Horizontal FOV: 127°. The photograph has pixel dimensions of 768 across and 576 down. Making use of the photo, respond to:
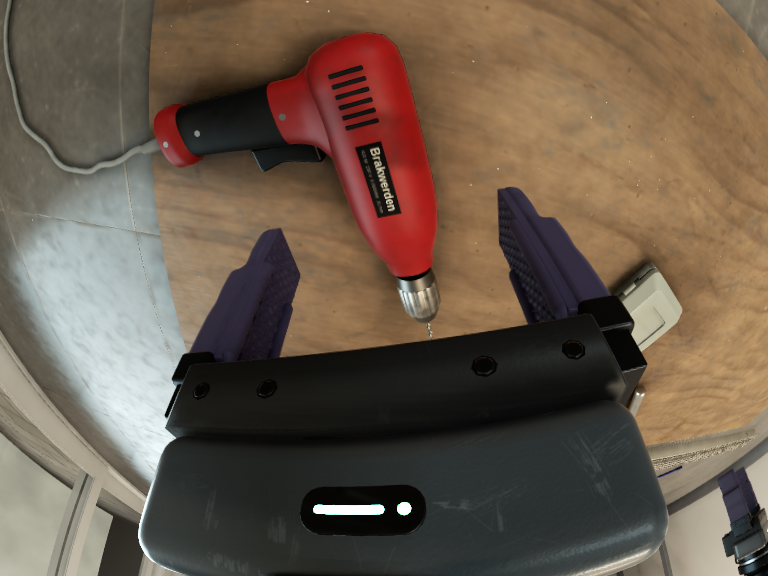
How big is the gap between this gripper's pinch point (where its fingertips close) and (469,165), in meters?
0.146

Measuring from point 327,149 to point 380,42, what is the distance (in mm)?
76

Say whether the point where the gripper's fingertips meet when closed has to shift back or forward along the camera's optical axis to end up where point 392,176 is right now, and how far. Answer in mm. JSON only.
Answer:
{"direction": "forward", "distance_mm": 53}

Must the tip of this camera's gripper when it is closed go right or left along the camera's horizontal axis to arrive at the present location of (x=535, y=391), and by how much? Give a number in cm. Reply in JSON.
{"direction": "right", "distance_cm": 2.3}

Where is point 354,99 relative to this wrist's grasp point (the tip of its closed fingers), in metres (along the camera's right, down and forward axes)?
(-0.020, -0.081, 0.023)

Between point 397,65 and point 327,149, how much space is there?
70 mm

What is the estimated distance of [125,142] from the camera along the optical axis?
0.801 feet

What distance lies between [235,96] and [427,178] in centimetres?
14.1

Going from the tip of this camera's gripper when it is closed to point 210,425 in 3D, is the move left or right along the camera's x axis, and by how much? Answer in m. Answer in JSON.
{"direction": "left", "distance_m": 0.039}

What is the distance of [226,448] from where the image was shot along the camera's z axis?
5.6 cm

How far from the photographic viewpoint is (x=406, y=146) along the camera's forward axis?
0.197m

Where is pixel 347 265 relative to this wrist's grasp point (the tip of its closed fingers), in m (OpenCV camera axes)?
(-0.038, 0.003, 0.173)

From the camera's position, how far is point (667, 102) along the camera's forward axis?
20.3 centimetres

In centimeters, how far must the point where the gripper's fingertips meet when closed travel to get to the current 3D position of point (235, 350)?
8.5

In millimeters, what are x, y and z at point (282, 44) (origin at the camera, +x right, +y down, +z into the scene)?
(-73, -174, 199)

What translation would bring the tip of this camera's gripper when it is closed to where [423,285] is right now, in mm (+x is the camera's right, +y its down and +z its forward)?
(29, 22, 128)

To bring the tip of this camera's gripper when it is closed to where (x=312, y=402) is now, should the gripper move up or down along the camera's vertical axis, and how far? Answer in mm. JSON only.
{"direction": "down", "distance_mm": 46}

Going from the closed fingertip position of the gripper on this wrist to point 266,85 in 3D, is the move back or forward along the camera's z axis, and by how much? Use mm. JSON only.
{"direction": "forward", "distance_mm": 39}

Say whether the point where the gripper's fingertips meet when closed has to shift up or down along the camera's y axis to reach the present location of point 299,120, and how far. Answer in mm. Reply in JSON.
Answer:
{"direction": "up", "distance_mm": 81}

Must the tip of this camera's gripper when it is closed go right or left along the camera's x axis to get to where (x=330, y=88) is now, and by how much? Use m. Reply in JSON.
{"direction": "left", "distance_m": 0.033}
